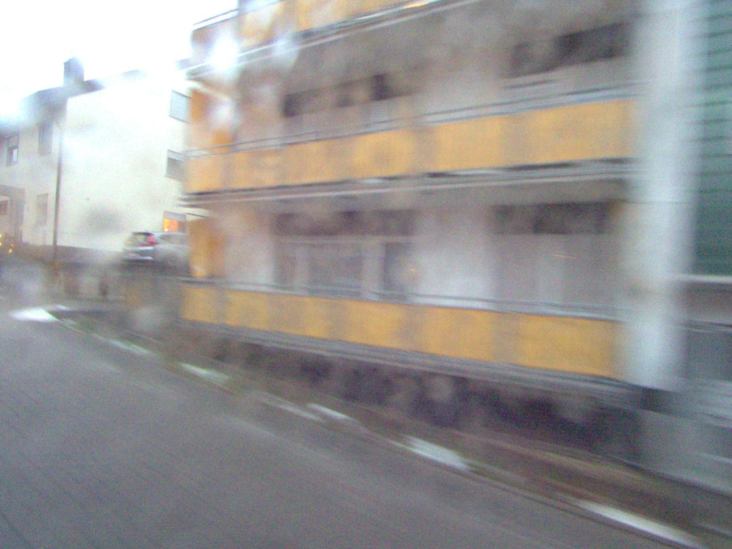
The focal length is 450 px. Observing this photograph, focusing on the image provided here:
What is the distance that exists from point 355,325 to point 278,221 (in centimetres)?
411

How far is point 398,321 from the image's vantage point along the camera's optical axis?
7500mm

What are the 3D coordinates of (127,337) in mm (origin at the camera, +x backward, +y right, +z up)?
(-7094, -3808, -963)

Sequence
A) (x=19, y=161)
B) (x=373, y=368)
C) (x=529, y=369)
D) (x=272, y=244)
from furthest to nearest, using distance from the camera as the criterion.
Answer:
(x=19, y=161) → (x=272, y=244) → (x=373, y=368) → (x=529, y=369)

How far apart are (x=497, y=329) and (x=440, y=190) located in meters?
2.35

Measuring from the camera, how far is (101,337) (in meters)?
7.34

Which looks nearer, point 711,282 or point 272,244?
point 711,282

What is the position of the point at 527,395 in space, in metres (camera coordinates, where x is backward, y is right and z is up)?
(-7.92, 2.82, -2.05)

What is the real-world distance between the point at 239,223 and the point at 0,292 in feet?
18.9

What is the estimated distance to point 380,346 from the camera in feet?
25.2

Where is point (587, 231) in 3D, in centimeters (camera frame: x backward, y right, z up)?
(-761, 368, 68)

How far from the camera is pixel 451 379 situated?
28.2 feet

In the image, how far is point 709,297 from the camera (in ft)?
23.7

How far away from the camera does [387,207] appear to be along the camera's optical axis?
912 cm

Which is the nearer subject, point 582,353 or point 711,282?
point 582,353

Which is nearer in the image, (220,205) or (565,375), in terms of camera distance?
(565,375)

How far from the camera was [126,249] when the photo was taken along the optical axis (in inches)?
645

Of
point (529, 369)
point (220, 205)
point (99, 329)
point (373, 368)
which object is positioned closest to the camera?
point (529, 369)

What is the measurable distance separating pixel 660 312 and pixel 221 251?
9314mm

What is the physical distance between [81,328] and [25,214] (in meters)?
16.0

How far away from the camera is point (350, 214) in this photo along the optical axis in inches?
386

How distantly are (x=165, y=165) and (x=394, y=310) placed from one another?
58.1 feet

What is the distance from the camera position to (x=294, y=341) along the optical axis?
8586 mm
